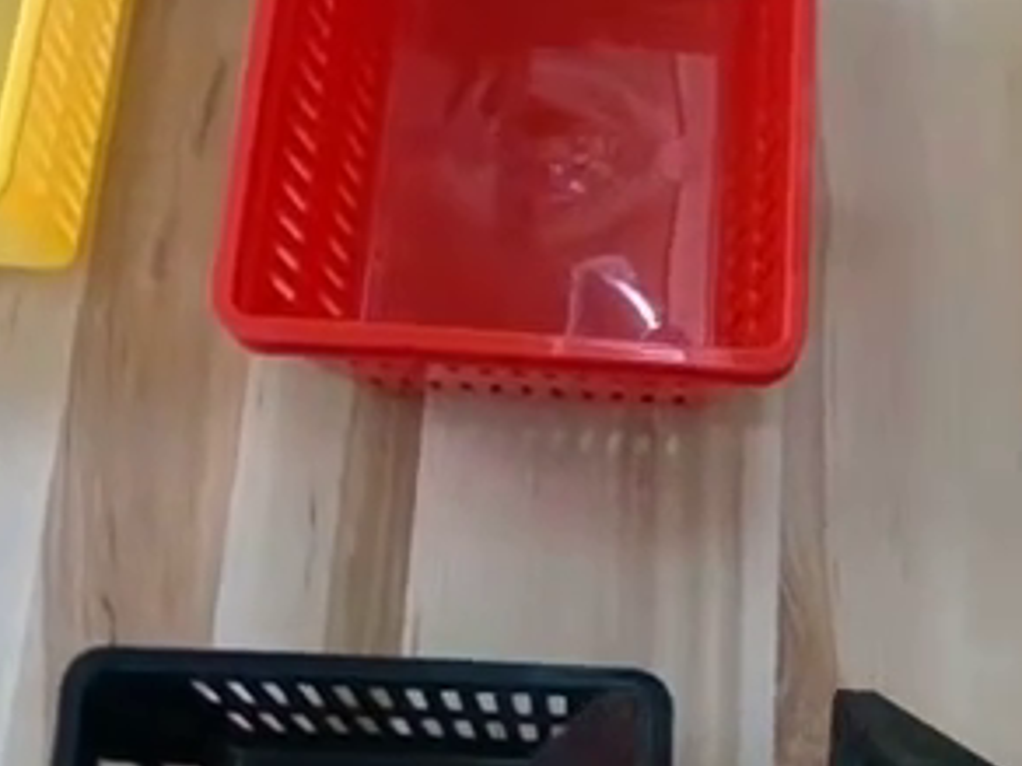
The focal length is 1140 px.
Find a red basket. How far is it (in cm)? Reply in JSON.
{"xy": [519, 187], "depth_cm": 29.3}
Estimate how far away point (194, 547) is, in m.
0.272
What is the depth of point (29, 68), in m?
0.237
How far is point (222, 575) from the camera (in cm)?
27.1
